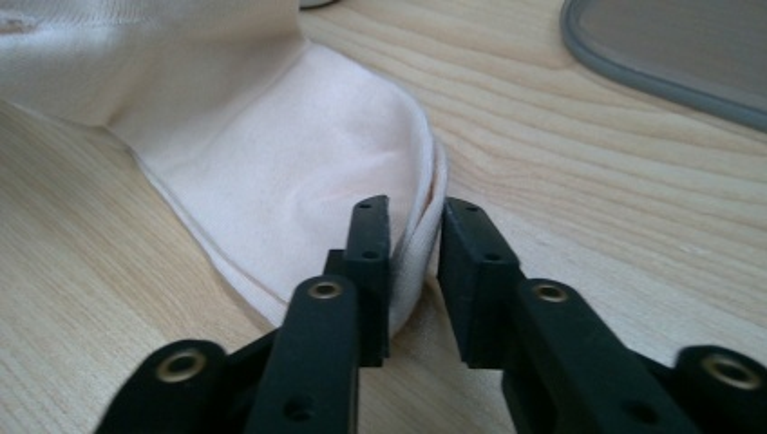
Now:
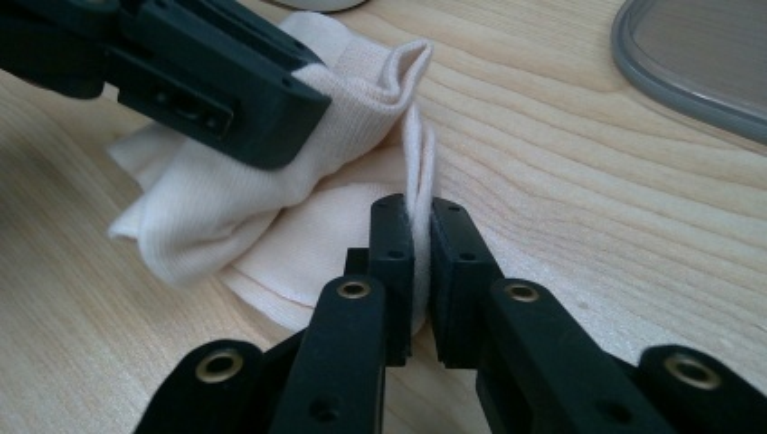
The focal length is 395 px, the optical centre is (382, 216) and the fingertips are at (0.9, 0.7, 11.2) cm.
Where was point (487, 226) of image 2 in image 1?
[459, 183]
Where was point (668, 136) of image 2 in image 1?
[610, 103]
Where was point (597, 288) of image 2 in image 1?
[554, 228]
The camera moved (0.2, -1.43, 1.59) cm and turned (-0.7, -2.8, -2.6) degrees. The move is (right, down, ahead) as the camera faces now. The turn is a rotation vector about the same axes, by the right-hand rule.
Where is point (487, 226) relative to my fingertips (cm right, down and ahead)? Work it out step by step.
In image 1: (459, 183)
Lens distortion: small
Corrected for the turn = (459, 183) rotated by (0.7, 2.8, 2.6) degrees = (481, 182)
Disparity in y = 182 - 226 = -44 px
Pixels from centre = 182 - 216 = -34 px
Depth = (focal length × move down - pixels from centre × move ahead) / disparity = (395 × (-1.43) - (-34) × 1.59) / (-44) = (-564.85 - (-54.06)) / (-44) = -510.79 / (-44) = 11.6 cm
Right of the camera = (x - centre x) × depth / focal length = (487 - 382) × 11.6 / 395 = 3.1 cm
Down from the camera = (y - centre y) × depth / focal length = (226 - 216) × 11.6 / 395 = 0.3 cm
From the fingertips = (right, down, depth) - fingertips = (3.1, 0.3, 11.6) - (0.9, 0.7, 11.2) = (2.2, -0.4, 0.4) cm
Between the fingers? maybe
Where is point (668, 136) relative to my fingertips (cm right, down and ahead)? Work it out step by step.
In image 1: (610, 103)
Lens distortion: small
Corrected for the turn = (610, 103) rotated by (0.7, 2.8, 2.6) degrees = (643, 105)
Disparity in y = 105 - 136 = -31 px
Pixels from centre = 105 - 216 = -111 px
Depth = (focal length × move down - pixels from centre × move ahead) / disparity = (395 × (-1.43) - (-111) × 1.59) / (-31) = (-564.85 - (-176.49)) / (-31) = -388.36 / (-31) = 12.5 cm
Right of the camera = (x - centre x) × depth / focal length = (668 - 382) × 12.5 / 395 = 9.1 cm
Down from the camera = (y - centre y) × depth / focal length = (136 - 216) × 12.5 / 395 = -2.5 cm
From the fingertips = (right, down, depth) - fingertips = (9.1, -2.5, 12.5) - (0.9, 0.7, 11.2) = (8.2, -3.2, 1.3) cm
Between the fingers? no
